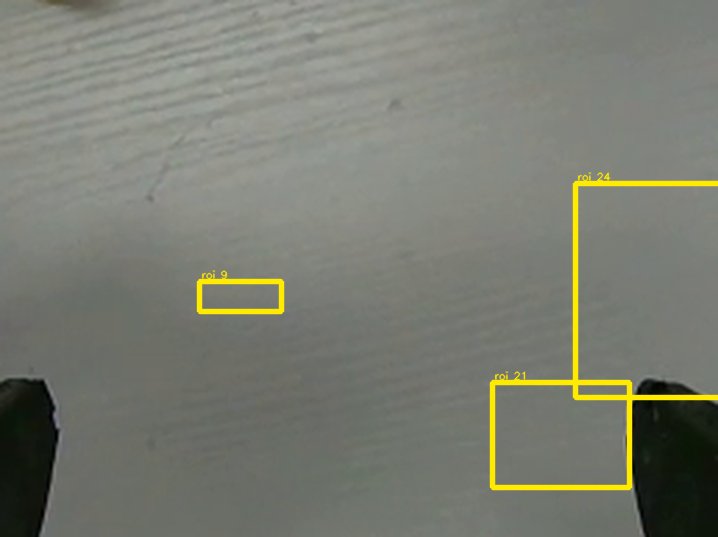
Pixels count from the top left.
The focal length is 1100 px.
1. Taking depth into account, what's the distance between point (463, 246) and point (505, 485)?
Around 61 mm
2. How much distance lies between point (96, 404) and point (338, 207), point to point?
Around 91 mm
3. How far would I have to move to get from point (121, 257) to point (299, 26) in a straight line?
Around 81 mm
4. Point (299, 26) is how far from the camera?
Around 289 mm
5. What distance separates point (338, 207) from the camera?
Around 287 mm
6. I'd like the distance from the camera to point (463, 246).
Around 278 mm
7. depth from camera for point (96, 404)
Around 311 mm
